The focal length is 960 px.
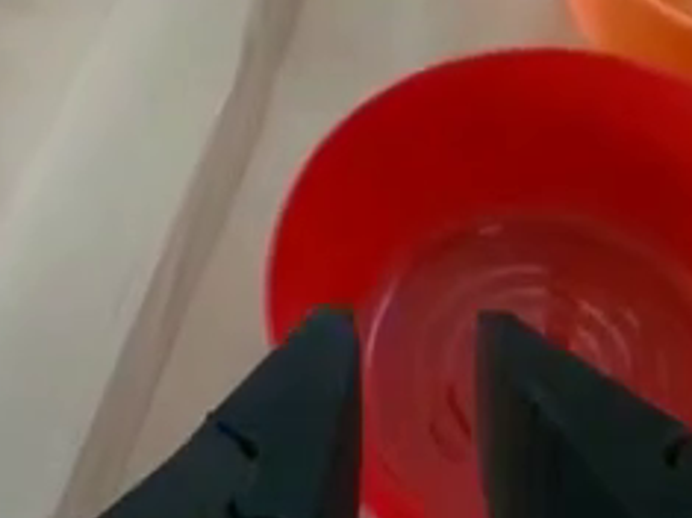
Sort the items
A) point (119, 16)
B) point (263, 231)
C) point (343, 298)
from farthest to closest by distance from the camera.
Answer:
point (119, 16) > point (263, 231) > point (343, 298)

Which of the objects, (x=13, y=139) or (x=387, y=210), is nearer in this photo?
(x=387, y=210)

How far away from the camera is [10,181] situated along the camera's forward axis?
24.9cm

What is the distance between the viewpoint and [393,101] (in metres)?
0.200

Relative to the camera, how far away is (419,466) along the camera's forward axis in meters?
0.208

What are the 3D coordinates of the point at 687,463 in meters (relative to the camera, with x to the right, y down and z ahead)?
(0.025, 0.015, 0.071)

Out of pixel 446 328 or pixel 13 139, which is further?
pixel 13 139

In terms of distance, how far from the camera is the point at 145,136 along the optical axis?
0.838 feet

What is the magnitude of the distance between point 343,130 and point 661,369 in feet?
0.294

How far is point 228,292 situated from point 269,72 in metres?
0.070

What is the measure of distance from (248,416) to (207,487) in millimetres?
12

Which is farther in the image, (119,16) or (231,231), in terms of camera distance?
(119,16)

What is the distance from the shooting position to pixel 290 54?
27.0 cm

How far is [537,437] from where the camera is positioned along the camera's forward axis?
8.3 centimetres

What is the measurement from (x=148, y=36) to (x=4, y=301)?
0.293 feet

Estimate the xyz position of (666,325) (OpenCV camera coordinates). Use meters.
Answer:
(0.073, 0.015, 0.219)

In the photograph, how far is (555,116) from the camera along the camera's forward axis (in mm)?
212

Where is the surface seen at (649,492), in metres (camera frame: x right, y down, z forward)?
(0.021, 0.016, 0.068)

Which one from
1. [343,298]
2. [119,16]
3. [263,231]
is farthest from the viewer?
[119,16]

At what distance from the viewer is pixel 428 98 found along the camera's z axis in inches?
8.01

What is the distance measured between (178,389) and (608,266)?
0.341ft

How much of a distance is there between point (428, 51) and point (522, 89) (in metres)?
0.069

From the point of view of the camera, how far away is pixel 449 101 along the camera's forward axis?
8.10 inches
